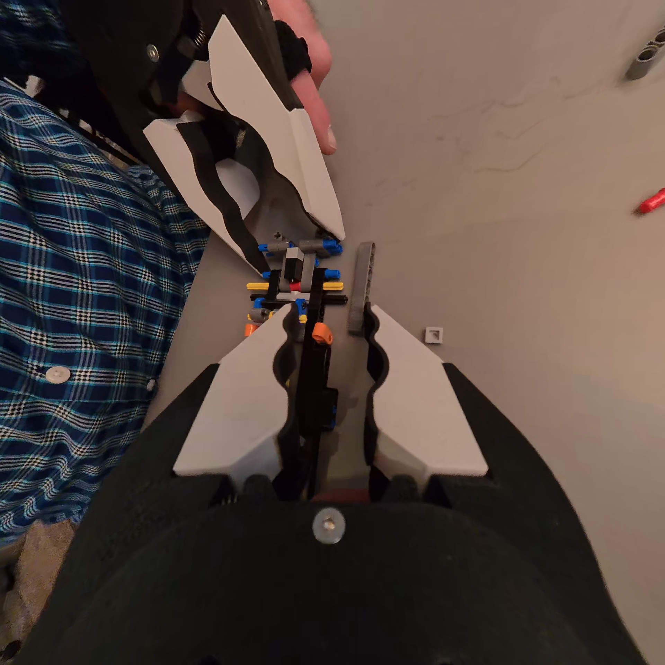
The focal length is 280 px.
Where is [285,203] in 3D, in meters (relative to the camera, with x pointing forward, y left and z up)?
(0.207, 0.035, 0.096)

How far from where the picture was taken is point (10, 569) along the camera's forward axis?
178.2 cm

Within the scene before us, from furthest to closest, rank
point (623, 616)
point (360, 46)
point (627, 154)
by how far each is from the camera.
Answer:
point (360, 46) → point (627, 154) → point (623, 616)

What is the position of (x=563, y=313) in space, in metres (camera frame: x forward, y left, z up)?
(0.122, -0.101, 0.008)

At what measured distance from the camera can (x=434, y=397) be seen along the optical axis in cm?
8.1

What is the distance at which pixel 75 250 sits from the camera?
0.182m

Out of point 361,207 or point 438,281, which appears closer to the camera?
point 438,281

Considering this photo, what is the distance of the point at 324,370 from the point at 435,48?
20.9cm

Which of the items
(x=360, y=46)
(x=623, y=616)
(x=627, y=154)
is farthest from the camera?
(x=360, y=46)

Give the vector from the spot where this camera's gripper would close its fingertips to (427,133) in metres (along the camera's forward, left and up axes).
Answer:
(0.013, -0.056, 0.103)

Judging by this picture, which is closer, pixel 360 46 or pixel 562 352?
pixel 562 352

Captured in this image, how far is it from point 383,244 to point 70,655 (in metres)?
0.174

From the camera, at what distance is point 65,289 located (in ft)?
0.574

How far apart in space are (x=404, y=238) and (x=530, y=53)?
112 mm

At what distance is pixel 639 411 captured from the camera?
10.6 centimetres

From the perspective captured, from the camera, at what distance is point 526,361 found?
0.410ft

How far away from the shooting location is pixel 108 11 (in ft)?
0.395

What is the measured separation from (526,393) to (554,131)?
0.127 meters

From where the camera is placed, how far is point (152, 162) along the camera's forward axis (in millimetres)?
163

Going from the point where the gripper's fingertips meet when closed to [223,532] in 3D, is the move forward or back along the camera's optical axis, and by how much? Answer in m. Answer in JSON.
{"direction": "back", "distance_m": 0.104}

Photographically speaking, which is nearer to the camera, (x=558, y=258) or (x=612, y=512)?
(x=612, y=512)

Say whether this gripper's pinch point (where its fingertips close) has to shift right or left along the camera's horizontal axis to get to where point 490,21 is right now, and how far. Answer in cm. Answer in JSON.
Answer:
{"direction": "right", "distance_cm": 8.9}

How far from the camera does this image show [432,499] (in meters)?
0.066

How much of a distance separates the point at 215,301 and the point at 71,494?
0.192 m

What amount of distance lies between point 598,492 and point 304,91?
8.69 inches

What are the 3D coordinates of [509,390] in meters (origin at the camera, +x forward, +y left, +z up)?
(0.126, -0.080, -0.026)

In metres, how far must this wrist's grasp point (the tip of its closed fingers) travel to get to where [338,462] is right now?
0.088
